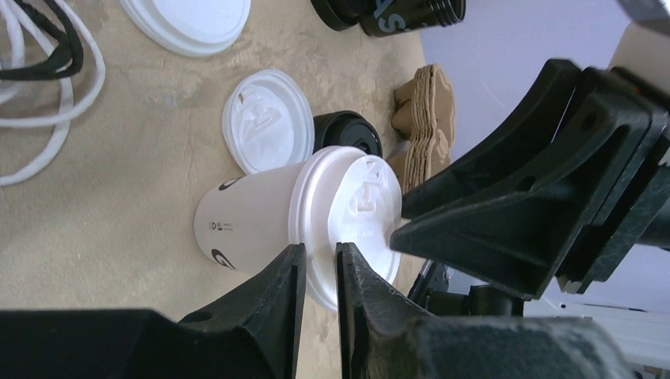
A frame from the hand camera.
Input: If objects were handed over in order from the top of the image to the bottom, which of the brown cup carrier or the white-lidded paper cup at <317, 203> would be handed over last?
A: the white-lidded paper cup
B: the brown cup carrier
Output: A
Input: A list of the two items meant to run from left to right was accidentally written right to left. Which item heads that mistaken list, the brown cup carrier or the white lid at <266, 122>?
A: the brown cup carrier
B: the white lid
Output: A
Input: If this photo were flipped vertically, which side of the brown cup carrier would the white lid at <266, 122> appear on, right or left?
A: left
B: right
Output: A
Input: With pixel x growing to the right, is the gripper's x-coordinate larger or smaller than the black-lidded cup at <403, 21>'s in the camera image?
A: smaller
B: larger
Output: A
Input: If a sonar at the camera pinged, whose echo would come back last, the brown cup carrier or the white lid at <266, 122>?
A: the white lid
B: the brown cup carrier
Output: B
